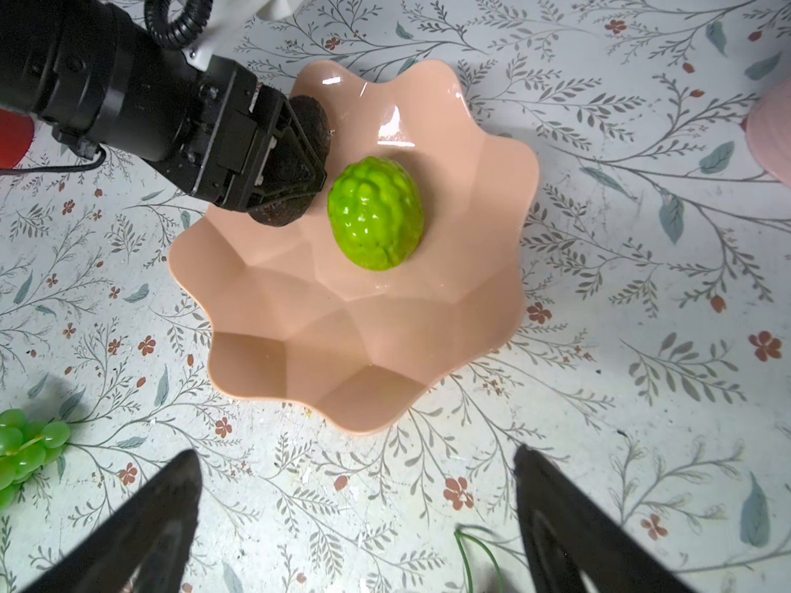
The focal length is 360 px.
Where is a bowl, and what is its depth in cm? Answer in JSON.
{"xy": [337, 337], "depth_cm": 26.3}
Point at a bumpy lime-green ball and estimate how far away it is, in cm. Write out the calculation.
Location: (376, 216)
Edge pixels: (361, 162), (392, 267)
Size in the image = sqrt((392 - 361)^2 + (267 - 162)^2) = 109 px
True size: about 7.0 cm
Distance from the camera = focal length * true size / size in the image = 360 * 7.0 / 109 = 23.1 cm
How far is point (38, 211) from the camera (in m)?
0.402
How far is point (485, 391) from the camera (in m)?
0.247
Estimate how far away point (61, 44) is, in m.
0.141
